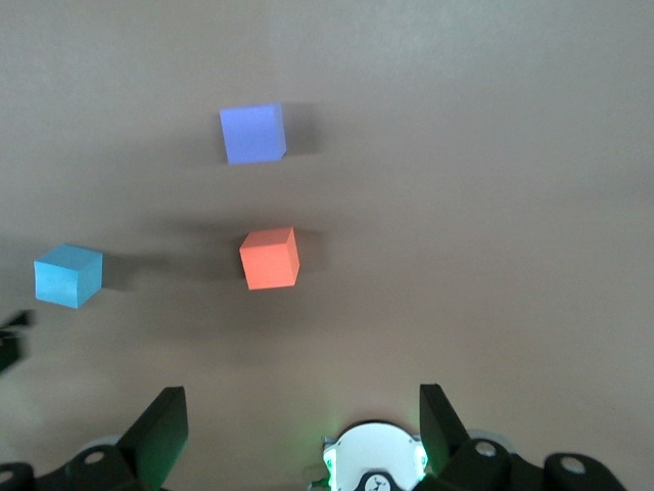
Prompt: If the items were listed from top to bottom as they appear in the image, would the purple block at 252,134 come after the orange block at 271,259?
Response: No.

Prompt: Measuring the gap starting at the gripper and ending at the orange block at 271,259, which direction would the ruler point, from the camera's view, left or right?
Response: Left.

